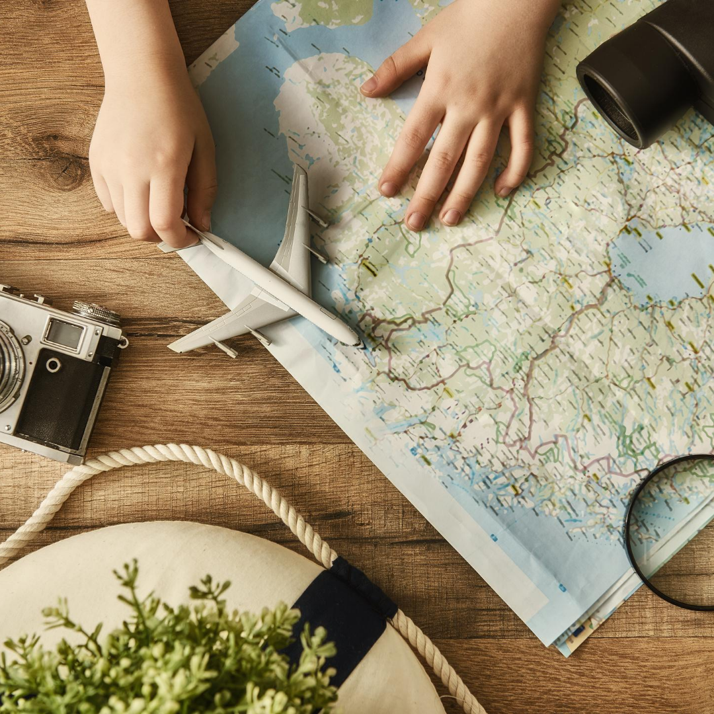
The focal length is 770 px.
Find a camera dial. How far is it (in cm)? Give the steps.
Pixel: (96, 313)
Edge pixels: (73, 304), (119, 320)
Apparent size = √((119 − 73)² + (320 − 304)²) = 49 px
Actual size ≈ 2.6 cm
Depth = focal length × actual size / apparent size = 770 × 2.6 / 49 = 40.9 cm
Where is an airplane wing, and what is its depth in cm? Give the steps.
Pixel: (295, 237)
Edge pixels: (294, 285), (300, 168)
Apparent size = √((300 − 294)² + (285 − 168)²) = 117 px
Actual size ≈ 6.2 cm
Depth = focal length × actual size / apparent size = 770 × 6.2 / 117 = 40.8 cm
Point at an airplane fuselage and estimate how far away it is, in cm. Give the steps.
Pixel: (279, 289)
Edge pixels: (191, 226), (359, 345)
Apparent size = √((359 − 191)² + (345 − 226)²) = 206 px
Actual size ≈ 10.6 cm
Depth = focal length × actual size / apparent size = 770 × 10.6 / 206 = 39.6 cm
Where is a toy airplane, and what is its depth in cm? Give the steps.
Pixel: (270, 284)
Edge pixels: (221, 348), (320, 219)
Apparent size = √((320 − 221)² + (348 − 219)²) = 163 px
Actual size ≈ 8.5 cm
Depth = focal length × actual size / apparent size = 770 × 8.5 / 163 = 40.2 cm
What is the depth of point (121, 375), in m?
0.42
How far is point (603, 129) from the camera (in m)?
0.41
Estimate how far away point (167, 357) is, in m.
0.42
